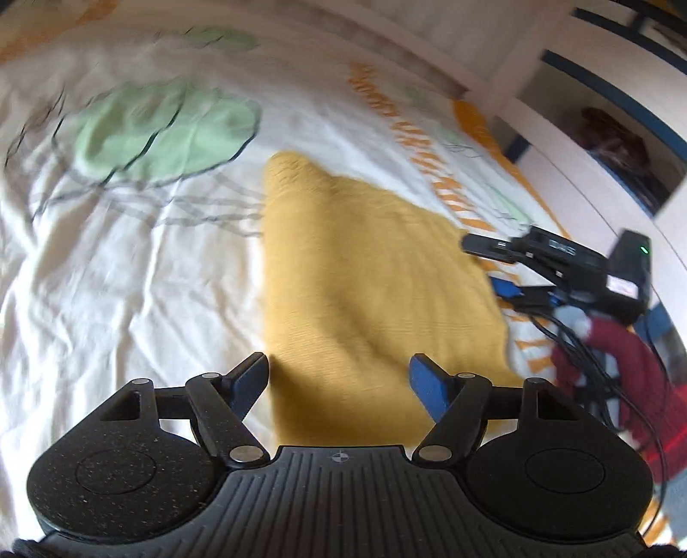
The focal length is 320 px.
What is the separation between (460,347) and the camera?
217mm

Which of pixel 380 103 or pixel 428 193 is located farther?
pixel 380 103

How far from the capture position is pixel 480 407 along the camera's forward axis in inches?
3.12

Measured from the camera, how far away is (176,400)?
8.5cm

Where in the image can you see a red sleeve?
(644, 371)

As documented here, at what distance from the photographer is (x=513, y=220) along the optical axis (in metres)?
0.531

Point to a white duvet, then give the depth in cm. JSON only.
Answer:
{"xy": [120, 275], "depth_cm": 15.4}

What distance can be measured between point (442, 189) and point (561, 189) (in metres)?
0.610

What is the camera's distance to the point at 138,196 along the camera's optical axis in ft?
0.651

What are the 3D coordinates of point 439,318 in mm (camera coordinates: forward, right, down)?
(228, 73, 24)

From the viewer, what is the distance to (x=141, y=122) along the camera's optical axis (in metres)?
0.252

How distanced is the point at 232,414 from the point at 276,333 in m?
0.087

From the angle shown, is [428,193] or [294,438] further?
[428,193]

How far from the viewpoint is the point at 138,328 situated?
0.138 metres

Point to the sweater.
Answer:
(369, 275)

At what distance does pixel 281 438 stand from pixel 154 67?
1.723 feet

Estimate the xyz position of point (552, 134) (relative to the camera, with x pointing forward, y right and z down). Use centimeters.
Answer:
(77.7, 68.4, -48.5)

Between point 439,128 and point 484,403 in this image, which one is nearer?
point 484,403

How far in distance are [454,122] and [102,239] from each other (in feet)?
3.420

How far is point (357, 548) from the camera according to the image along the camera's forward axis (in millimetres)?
37
